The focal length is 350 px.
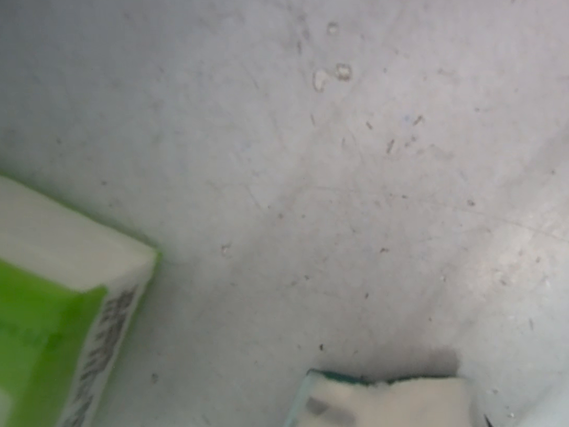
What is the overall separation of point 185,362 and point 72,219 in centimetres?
4.0

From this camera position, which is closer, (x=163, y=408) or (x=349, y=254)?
(x=349, y=254)

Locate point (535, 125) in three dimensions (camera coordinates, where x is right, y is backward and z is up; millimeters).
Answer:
(54, -66, 18)

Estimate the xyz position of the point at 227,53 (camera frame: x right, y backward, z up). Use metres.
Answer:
(-0.010, -0.077, 0.030)

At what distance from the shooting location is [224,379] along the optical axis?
97mm

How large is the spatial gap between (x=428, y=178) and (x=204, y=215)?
2.02 inches

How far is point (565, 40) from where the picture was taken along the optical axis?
61 mm

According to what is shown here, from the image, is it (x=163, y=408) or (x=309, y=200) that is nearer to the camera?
(x=309, y=200)

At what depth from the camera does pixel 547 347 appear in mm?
76

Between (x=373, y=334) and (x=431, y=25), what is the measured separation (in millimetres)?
67

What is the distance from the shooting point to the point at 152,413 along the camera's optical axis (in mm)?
104

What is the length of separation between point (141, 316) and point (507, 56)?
10.0cm

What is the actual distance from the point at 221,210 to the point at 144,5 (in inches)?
1.56

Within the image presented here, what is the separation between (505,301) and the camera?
7.6cm

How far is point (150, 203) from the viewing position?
0.09 metres

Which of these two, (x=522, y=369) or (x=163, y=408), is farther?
(x=163, y=408)

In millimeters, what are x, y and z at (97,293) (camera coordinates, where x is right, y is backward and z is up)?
(-31, -72, -13)

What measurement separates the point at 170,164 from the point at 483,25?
0.07 m

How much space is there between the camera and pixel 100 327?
0.08m

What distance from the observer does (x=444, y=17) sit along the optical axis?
2.58 inches

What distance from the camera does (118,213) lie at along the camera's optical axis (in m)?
0.09
